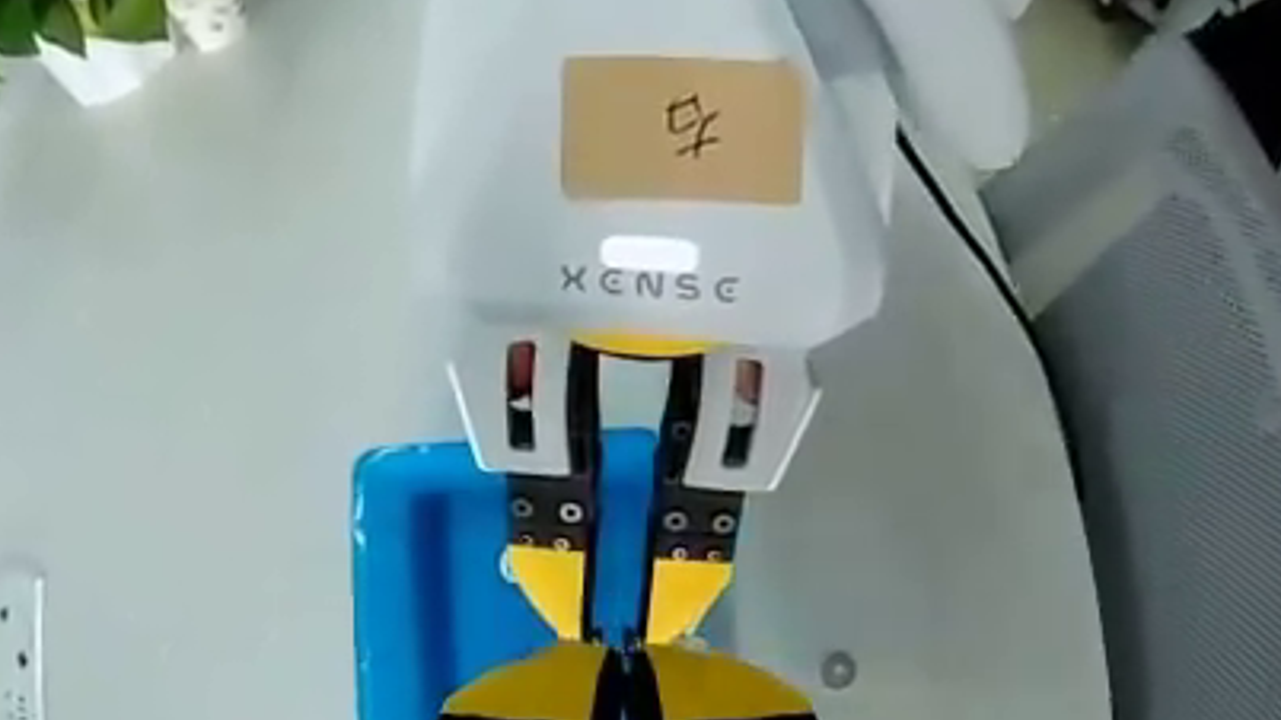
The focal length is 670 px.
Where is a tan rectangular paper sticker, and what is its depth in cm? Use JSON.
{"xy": [689, 132], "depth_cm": 6.7}
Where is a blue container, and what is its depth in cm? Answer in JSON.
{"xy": [441, 619], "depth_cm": 26.4}
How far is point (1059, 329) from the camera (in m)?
0.34
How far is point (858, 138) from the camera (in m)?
0.08
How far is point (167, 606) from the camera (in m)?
0.26
